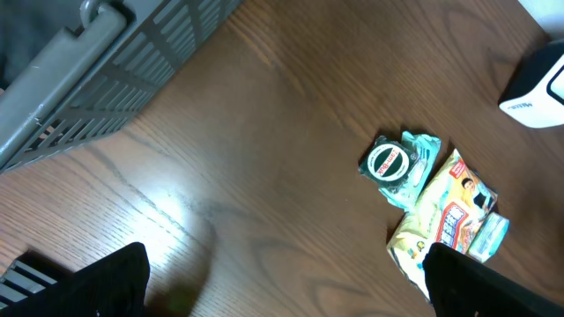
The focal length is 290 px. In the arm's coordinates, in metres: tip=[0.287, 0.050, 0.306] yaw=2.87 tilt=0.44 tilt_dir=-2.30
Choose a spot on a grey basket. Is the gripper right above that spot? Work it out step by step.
Grey basket: at (81, 64)
Spot straight below the gripper: (236, 167)
Error right in the image ≈ -0.078 m
Error up in the image ≈ 0.071 m
Image right, in the arm's axes = (cos(yaw), sin(yaw)) = (cos(2.87), sin(2.87)) = (-0.963, 0.268)
Image up, in the arm's axes = (-sin(yaw), cos(yaw)) = (-0.268, -0.963)
Move = error right × image right + error up × image up = -0.078 × (-0.963, 0.268) + 0.071 × (-0.268, -0.963) = (0.056, -0.089) m
New position = tip + move = (0.287, 0.050) + (0.056, -0.089) = (0.343, -0.039) m
Distance to move = √(0.056² + (-0.089)²) = 0.105 m
Lined up (within 0.02 m)? 0.105 ≥ 0.02, so no
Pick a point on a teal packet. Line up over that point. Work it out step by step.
Teal packet: at (421, 143)
Spot straight below the gripper: (236, 167)
Error right in the image ≈ 0.268 m
Error up in the image ≈ 0.038 m
Image right, in the arm's axes = (cos(yaw), sin(yaw)) = (cos(2.87), sin(2.87)) = (-0.963, 0.268)
Image up, in the arm's axes = (-sin(yaw), cos(yaw)) = (-0.268, -0.963)
Move = error right × image right + error up × image up = 0.268 × (-0.963, 0.268) + 0.038 × (-0.268, -0.963) = (-0.268, 0.035) m
New position = tip + move = (0.287, 0.050) + (-0.268, 0.035) = (0.019, 0.085) m
Distance to move = √((-0.268)² + 0.035²) = 0.270 m
Lined up already (within 0.02 m)? 0.270 ≥ 0.02, so no
